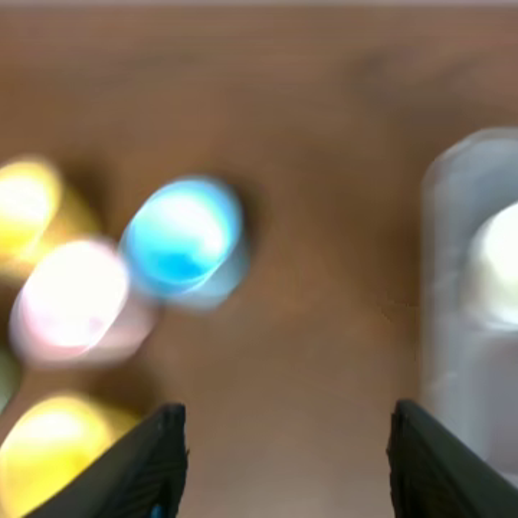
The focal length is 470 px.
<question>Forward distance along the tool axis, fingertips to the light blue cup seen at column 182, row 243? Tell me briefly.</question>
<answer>That'd be 27.0 centimetres.</answer>
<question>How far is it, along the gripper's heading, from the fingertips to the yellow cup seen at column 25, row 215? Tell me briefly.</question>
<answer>The yellow cup seen at column 25, row 215: 29.4 centimetres.</answer>
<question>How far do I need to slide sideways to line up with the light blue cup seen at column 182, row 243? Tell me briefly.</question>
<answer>About 7.5 centimetres left, I think.</answer>
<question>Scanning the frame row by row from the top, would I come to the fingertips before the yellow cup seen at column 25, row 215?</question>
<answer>No.</answer>
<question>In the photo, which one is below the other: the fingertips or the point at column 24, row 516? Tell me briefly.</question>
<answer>In the photo, the point at column 24, row 516 is below the fingertips.</answer>
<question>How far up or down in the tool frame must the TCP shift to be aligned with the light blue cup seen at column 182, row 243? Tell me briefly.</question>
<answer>Move the gripper 8.0 centimetres down.</answer>
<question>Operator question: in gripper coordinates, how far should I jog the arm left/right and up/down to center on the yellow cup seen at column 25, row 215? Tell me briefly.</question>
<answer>It's 21.0 centimetres left and 6.5 centimetres down.</answer>
